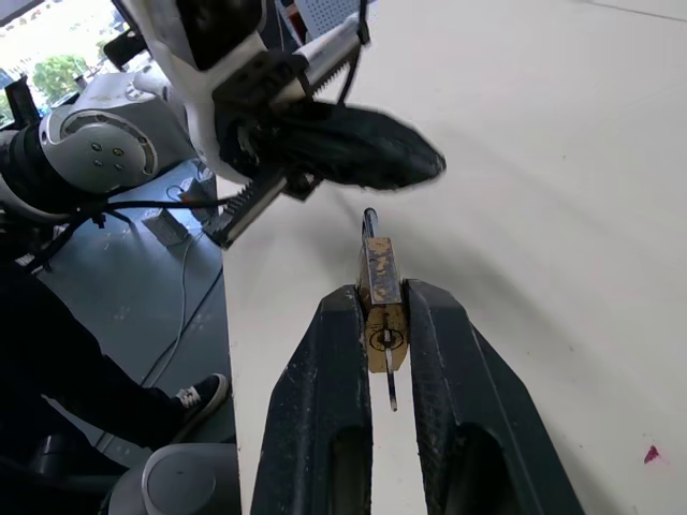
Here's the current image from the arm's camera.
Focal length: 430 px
[request] Would you say the surface at (352, 304) or the surface at (510, 231) is farther from the camera?
[reply] The surface at (510, 231)
[request] how far between the surface at (563, 322) and the surface at (510, 231)
Roughly is fine.
[reply] 6 cm
[request] ok so the surface at (563, 322) and the surface at (382, 273), which one is further away from the camera in this shot
[reply] The surface at (563, 322)
[request] How far is it from the surface at (352, 304) over to the surface at (389, 180)? Roughly is fine.
[reply] 8 cm
[request] I need to know: is the surface at (389, 180) over 8 cm from the camera?
[reply] Yes
